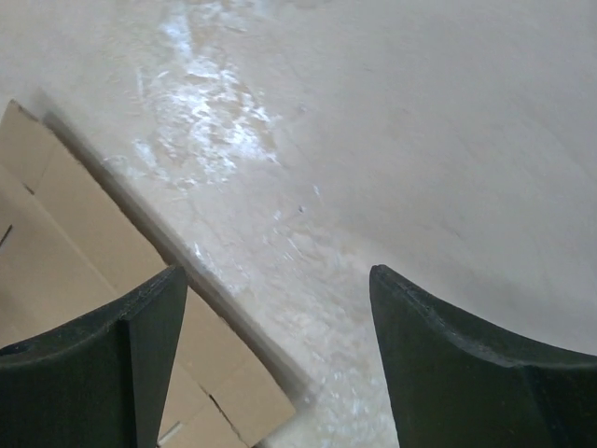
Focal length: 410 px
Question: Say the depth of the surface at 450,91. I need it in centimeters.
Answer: Around 19.7 cm.

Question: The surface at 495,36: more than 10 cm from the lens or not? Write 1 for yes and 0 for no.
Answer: 1

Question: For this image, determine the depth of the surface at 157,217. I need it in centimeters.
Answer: Roughly 24.3 cm.

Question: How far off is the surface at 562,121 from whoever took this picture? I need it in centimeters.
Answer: Somewhere near 18.7 cm.

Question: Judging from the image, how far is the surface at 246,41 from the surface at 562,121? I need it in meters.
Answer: Looks like 0.159 m.

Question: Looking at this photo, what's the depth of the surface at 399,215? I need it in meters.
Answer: 0.209 m.

